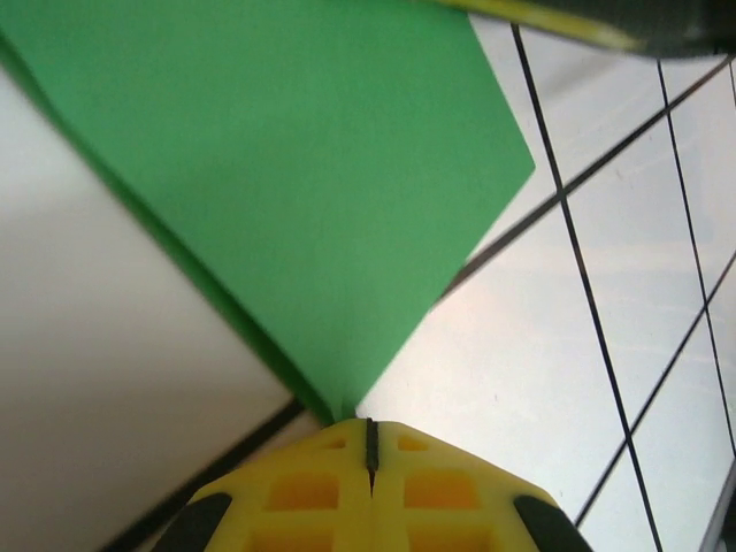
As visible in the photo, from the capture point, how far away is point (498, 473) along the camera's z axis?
0.069 m

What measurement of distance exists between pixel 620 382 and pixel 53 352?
17.9cm

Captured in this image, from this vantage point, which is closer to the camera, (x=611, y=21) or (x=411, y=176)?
(x=611, y=21)

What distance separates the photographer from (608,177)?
0.165 m

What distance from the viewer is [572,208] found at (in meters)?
0.150

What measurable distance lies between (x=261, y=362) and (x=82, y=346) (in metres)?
0.029

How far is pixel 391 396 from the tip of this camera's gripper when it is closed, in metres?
0.012

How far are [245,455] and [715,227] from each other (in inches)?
10.45

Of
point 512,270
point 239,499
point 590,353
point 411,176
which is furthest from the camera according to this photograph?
point 590,353

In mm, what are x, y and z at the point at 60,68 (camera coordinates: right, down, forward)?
(-44, -30, 65)

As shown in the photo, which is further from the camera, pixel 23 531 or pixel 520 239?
pixel 520 239

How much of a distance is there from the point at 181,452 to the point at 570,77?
6.15 inches

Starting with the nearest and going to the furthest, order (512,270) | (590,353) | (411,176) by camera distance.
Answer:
(411,176)
(512,270)
(590,353)

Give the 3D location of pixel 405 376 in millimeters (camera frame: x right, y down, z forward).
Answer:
(9, 23, 105)

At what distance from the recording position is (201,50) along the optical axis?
0.077 metres

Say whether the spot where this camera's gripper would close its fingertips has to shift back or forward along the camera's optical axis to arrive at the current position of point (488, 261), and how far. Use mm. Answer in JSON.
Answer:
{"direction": "forward", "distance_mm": 29}

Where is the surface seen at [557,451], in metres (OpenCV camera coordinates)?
(0.061, 0.055, 0.144)

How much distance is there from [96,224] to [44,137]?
0.014 meters

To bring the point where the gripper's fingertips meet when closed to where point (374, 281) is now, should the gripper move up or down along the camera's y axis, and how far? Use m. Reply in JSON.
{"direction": "up", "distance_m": 0.034}

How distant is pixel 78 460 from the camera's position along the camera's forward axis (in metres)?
0.066

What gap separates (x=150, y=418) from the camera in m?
0.072

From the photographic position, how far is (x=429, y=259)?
109 mm

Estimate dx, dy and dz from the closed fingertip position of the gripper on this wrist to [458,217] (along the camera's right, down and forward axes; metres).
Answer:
(0.022, -0.050, 0.022)

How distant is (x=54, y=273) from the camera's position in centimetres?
6.5

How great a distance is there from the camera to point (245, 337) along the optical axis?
0.082m

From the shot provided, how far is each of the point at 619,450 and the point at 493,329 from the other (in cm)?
9.1
